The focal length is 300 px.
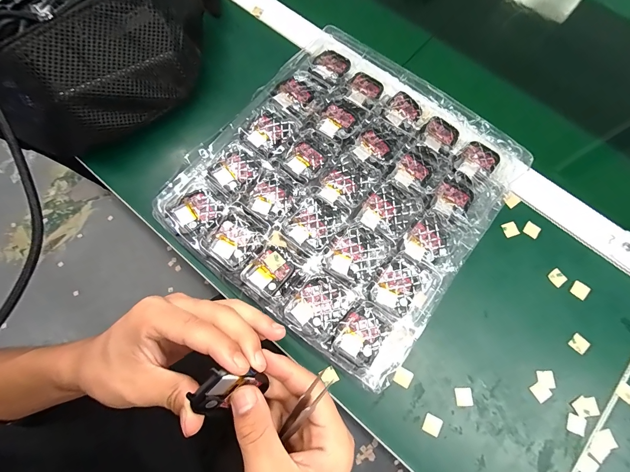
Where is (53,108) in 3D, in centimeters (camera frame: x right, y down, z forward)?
(-26.0, -12.7, 29.7)

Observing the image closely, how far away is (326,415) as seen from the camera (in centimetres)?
19.7

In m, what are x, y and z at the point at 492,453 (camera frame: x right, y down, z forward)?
(0.164, 0.201, 0.276)

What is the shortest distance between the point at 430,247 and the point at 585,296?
18.7cm

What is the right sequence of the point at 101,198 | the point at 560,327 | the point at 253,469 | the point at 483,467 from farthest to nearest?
the point at 101,198, the point at 560,327, the point at 483,467, the point at 253,469

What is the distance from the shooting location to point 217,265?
0.288 m

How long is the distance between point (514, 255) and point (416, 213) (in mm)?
137

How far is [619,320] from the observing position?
1.008ft

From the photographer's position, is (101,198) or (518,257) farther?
(101,198)

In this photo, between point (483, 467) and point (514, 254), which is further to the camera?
point (514, 254)

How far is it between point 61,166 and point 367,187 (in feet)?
4.370

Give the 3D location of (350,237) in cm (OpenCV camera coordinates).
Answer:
(3.3, 0.1, 27.6)

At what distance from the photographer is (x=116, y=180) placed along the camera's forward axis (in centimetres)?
35.5

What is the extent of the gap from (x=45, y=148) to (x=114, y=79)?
0.130 metres

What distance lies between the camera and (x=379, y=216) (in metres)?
0.283

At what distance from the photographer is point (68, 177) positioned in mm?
1090

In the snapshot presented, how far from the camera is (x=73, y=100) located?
29.4 cm

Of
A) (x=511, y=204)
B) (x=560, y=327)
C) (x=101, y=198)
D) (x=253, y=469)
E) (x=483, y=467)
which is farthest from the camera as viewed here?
(x=101, y=198)

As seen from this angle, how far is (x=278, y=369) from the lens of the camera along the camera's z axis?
8.09 inches

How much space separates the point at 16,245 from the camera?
1030mm

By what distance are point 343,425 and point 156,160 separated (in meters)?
0.353

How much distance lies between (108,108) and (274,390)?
1.073ft

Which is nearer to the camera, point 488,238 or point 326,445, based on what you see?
point 326,445
